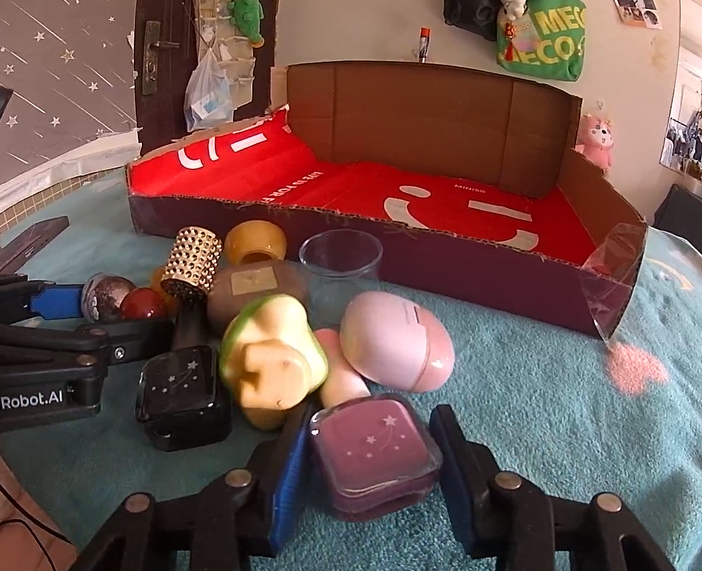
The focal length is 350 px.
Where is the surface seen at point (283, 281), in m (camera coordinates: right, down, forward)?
(-0.033, -0.002, 0.169)

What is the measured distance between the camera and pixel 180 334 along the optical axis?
0.14 m

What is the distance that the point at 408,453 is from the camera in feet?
0.29

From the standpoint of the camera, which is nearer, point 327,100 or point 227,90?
point 327,100

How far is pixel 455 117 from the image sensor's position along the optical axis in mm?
359

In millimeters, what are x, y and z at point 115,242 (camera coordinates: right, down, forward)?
(-205, -43, 255)

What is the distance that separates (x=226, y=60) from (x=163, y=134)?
38.8 centimetres

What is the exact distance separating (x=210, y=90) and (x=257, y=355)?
1.23m

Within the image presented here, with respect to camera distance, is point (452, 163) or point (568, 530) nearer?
point (568, 530)

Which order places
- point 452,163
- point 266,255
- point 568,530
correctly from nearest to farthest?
point 568,530
point 266,255
point 452,163

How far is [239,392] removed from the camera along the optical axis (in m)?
0.10

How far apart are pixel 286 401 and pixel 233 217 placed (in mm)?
142

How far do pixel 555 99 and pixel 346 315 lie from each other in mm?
357

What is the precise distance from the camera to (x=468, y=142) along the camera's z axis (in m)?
0.37

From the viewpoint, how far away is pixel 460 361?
0.15 metres

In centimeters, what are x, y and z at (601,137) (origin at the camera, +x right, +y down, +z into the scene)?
(92.2, -59.6, 98.9)

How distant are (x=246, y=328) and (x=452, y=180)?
0.35m

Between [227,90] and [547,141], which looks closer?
[547,141]

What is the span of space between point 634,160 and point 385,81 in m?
1.34

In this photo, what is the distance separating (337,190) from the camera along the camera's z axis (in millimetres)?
329

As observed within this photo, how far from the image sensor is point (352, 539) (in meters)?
0.08

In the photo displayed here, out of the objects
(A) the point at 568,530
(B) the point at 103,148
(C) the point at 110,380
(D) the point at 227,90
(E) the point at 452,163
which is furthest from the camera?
(D) the point at 227,90

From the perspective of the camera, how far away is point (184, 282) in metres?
0.15
